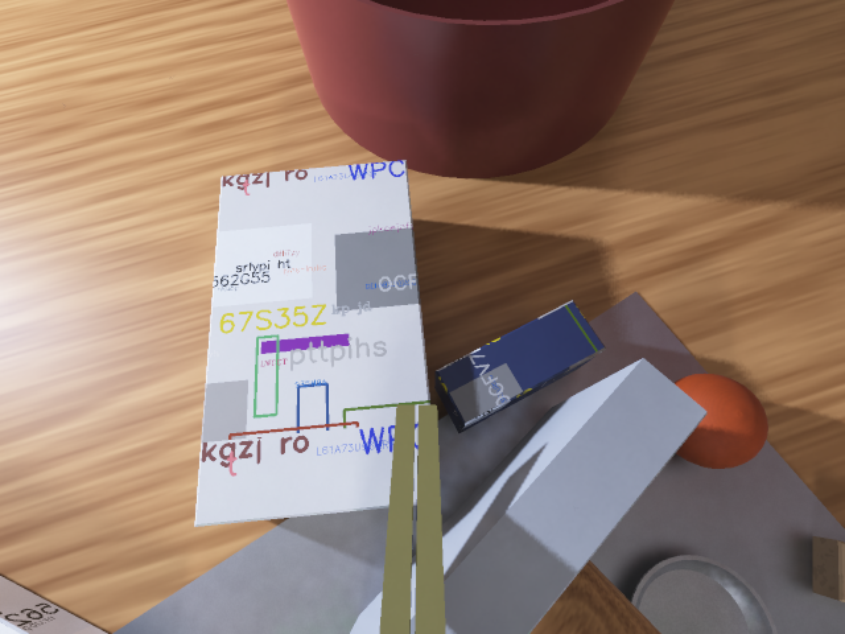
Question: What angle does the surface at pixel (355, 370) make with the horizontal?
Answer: ~0 degrees

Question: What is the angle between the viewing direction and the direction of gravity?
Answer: ~20 degrees

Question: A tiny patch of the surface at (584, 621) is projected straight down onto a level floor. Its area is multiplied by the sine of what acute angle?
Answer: ~66 degrees

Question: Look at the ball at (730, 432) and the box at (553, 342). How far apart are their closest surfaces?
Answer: ~3.4 cm

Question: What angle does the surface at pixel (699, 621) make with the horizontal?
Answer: ~0 degrees

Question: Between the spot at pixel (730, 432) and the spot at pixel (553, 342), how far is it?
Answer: ~7.4 cm

